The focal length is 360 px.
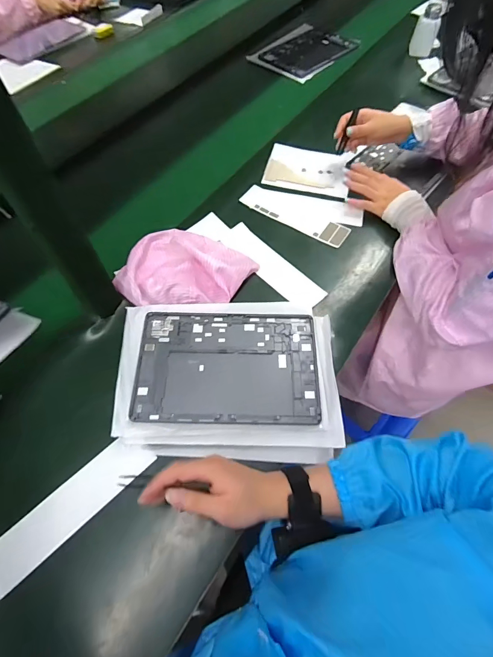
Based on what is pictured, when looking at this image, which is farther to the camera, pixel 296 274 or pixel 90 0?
pixel 90 0

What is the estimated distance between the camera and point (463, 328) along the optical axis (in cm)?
51.7

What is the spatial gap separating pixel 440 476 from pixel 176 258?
502mm

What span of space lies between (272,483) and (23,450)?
1.185ft

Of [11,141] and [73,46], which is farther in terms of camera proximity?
[73,46]

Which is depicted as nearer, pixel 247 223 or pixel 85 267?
pixel 85 267

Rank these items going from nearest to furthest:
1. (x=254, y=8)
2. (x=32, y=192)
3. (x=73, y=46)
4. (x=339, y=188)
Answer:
(x=32, y=192) → (x=339, y=188) → (x=73, y=46) → (x=254, y=8)

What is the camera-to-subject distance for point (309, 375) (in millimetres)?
516

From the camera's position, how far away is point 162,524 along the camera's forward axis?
456mm

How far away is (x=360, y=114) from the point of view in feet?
2.254

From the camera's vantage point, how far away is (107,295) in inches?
21.69

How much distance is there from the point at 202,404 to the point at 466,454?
1.033 ft

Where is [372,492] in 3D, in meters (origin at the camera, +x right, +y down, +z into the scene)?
(0.133, 0.173, 0.379)

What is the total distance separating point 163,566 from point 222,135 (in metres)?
0.815

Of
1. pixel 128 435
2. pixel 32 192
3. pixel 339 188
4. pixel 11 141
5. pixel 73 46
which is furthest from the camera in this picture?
pixel 73 46

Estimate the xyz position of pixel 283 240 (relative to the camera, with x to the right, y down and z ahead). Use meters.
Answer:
(0.068, -0.162, 0.664)

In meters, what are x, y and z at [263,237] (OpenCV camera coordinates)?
(0.031, -0.168, 0.667)

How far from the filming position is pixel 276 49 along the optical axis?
105.6 cm

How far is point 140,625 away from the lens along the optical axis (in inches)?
16.23

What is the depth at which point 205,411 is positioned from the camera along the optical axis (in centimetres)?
48.8

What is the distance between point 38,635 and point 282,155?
2.859 feet

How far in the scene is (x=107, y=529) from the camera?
0.446 meters

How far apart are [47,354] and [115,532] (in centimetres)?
29.0
